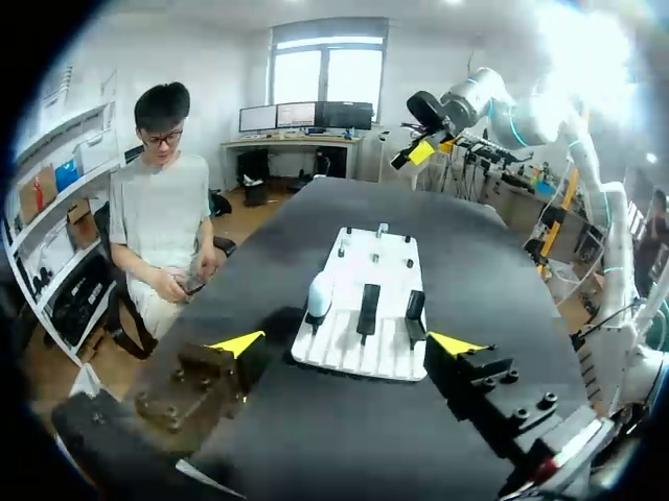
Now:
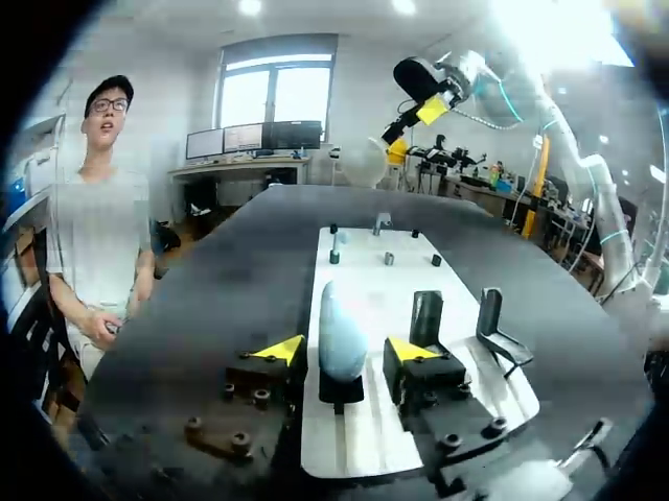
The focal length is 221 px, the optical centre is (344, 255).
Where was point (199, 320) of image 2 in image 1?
[256, 283]
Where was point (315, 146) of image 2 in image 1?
[366, 127]
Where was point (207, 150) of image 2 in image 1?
[260, 125]
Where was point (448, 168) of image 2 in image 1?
[492, 164]
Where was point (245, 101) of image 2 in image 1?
[297, 79]
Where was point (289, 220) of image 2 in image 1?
[322, 217]
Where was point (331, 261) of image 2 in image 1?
[339, 255]
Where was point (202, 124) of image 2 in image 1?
[254, 99]
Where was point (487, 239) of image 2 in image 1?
[478, 249]
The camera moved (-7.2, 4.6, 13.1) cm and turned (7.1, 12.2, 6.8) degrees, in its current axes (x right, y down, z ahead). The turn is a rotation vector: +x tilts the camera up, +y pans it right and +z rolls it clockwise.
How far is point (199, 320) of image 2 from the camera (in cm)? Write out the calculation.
Same point in image 1: (256, 283)
Lens distortion: too large to triangulate
Depth ≈ 15.1 cm
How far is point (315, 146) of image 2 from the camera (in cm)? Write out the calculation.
Same point in image 1: (366, 127)
Lens distortion: too large to triangulate
Depth ≈ 215.1 cm
